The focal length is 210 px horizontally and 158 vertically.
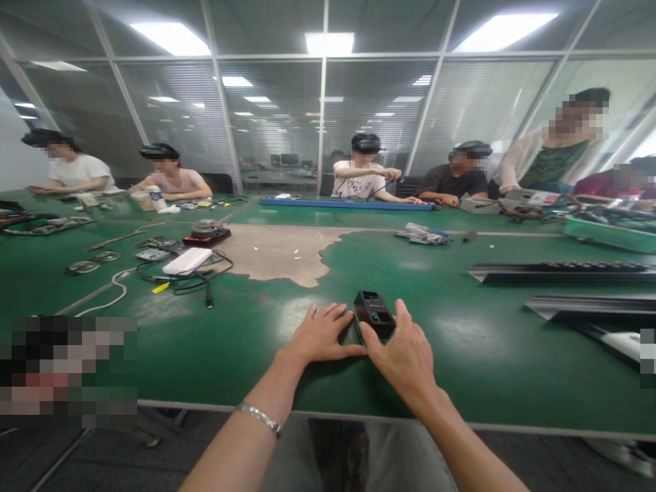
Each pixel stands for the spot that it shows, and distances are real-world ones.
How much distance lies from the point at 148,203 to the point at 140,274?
1.010 meters

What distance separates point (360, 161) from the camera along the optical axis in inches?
63.73

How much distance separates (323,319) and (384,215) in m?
1.256

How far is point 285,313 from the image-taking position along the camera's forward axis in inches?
18.22

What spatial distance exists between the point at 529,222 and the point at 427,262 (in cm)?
106.3

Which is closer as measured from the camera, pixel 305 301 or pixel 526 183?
pixel 305 301

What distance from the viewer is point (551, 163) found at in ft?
5.809

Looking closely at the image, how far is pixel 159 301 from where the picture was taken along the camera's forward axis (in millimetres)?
477

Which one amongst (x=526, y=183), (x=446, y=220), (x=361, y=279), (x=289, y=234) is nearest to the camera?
(x=361, y=279)

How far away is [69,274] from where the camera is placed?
0.562 m

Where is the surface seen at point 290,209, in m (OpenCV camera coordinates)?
(-0.264, -0.333, 1.423)

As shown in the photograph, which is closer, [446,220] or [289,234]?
[289,234]

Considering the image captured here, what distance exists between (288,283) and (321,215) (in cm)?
252.1

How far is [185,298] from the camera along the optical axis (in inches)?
19.27

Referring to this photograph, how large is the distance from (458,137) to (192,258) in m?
9.076

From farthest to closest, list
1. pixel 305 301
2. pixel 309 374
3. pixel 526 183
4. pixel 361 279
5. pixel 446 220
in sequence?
pixel 526 183 > pixel 446 220 > pixel 361 279 > pixel 305 301 > pixel 309 374

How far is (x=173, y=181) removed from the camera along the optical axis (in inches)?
71.23

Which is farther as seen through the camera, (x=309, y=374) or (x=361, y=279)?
(x=361, y=279)

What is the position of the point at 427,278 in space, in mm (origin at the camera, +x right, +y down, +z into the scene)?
(287, 126, 647)

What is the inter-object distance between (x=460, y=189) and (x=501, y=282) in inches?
71.64

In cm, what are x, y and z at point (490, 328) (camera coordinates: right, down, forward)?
(34.5, 23.4, 48.4)

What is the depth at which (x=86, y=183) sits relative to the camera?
2.059 m

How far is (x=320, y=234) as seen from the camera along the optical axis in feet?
3.104
